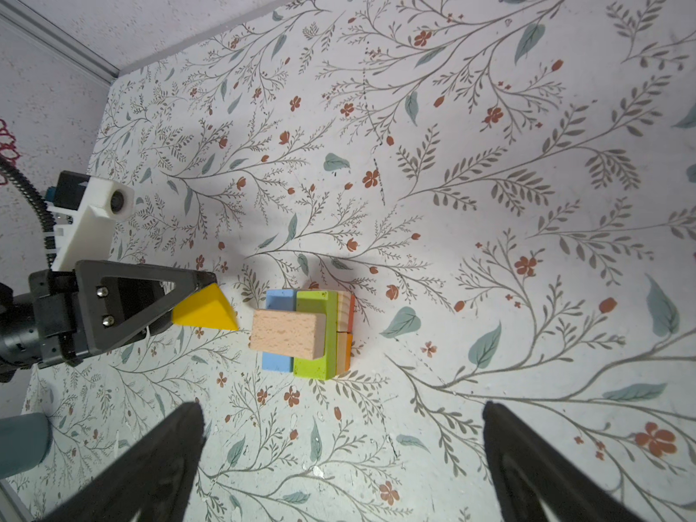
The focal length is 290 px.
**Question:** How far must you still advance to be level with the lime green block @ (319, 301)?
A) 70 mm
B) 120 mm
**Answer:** B

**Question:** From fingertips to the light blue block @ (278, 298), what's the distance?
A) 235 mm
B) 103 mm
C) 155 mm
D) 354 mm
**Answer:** C

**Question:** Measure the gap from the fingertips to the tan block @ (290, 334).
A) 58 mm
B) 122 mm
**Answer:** B

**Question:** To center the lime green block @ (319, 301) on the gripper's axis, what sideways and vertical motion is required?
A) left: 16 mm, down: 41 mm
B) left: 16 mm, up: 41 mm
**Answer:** A

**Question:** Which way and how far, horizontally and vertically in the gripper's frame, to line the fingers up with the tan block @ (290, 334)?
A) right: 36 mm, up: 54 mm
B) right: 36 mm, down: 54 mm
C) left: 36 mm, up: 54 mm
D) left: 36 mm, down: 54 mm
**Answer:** D

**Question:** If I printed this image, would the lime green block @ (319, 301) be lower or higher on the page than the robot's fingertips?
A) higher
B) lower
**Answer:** A

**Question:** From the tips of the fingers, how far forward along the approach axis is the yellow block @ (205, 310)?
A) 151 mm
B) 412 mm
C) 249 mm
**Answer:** A

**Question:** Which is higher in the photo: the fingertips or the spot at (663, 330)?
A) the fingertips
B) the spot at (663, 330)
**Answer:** B

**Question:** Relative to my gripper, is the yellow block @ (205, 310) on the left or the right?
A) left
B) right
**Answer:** A

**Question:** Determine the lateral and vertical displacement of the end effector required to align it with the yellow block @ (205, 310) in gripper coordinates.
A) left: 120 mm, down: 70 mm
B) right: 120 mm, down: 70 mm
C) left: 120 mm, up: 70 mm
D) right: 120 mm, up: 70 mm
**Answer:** A

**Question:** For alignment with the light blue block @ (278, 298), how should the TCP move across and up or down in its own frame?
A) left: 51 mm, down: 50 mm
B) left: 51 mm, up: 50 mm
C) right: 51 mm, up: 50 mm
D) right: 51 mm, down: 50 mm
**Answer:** A

